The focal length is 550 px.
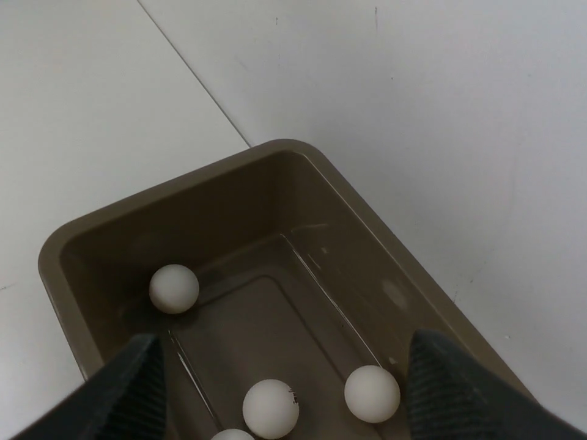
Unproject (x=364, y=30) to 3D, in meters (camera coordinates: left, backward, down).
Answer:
(-0.043, -0.344, -0.116)

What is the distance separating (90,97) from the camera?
597 millimetres

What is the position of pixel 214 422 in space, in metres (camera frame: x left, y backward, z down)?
(0.058, -0.407, 0.150)

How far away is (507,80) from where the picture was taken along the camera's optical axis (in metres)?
0.269

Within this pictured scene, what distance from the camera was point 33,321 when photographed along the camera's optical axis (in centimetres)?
44.1

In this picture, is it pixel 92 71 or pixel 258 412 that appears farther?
pixel 92 71

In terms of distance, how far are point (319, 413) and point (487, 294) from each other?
15.7 centimetres

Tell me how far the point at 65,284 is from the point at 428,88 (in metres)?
0.260

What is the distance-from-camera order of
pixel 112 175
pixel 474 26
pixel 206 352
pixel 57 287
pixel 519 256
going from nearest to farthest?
pixel 474 26 < pixel 519 256 < pixel 57 287 < pixel 206 352 < pixel 112 175

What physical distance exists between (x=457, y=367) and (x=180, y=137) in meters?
0.510

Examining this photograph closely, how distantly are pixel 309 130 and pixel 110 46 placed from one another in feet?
1.065

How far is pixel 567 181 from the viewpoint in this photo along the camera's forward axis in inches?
10.44

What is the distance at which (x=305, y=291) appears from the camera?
0.478m

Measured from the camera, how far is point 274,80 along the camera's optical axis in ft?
1.553

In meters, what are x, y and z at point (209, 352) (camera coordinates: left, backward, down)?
(0.067, -0.438, 0.106)

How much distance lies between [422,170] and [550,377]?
0.143 metres

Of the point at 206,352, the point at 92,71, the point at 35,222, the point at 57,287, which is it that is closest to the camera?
the point at 57,287

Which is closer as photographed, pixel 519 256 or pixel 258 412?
pixel 519 256

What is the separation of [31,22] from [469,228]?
0.584m

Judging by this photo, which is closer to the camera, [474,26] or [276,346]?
[474,26]

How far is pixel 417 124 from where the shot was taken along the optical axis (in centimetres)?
33.9

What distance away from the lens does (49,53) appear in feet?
2.075

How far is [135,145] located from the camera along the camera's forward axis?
0.562 m
